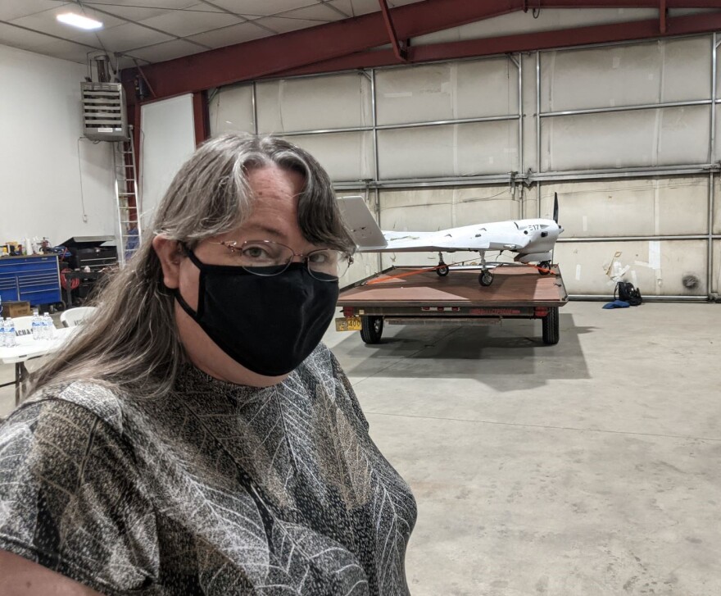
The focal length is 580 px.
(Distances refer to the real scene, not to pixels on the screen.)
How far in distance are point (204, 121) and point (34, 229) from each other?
4.49 m

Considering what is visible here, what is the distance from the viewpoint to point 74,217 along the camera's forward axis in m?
13.4

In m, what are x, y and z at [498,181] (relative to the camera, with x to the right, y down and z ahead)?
(2.85, -2.40, 11.88)

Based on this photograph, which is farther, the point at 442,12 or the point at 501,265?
the point at 442,12

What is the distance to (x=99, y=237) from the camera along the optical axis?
13.8m

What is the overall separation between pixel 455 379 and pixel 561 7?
8.25 metres

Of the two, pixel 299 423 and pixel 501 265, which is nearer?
pixel 299 423

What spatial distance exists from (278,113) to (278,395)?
13.0 m

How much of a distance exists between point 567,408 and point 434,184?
7.80 m

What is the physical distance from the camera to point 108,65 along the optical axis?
43.4 ft

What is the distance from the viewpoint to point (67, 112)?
13234mm

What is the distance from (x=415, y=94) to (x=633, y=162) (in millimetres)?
4582

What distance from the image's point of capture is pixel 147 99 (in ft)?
46.8

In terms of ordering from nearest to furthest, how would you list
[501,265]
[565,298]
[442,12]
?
[565,298]
[501,265]
[442,12]

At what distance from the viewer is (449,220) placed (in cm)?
1228

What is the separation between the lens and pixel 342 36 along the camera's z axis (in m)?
12.1

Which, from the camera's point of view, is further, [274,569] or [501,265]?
[501,265]

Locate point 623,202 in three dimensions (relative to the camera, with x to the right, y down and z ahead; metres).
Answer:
(5.13, -1.86, 11.27)

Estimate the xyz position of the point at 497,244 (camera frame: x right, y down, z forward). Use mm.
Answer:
(1866, -724, 7836)

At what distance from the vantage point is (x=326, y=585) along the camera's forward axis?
3.37ft

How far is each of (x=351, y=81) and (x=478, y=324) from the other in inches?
312

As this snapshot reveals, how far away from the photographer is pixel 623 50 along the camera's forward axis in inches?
431

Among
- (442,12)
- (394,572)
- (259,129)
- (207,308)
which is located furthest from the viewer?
(259,129)
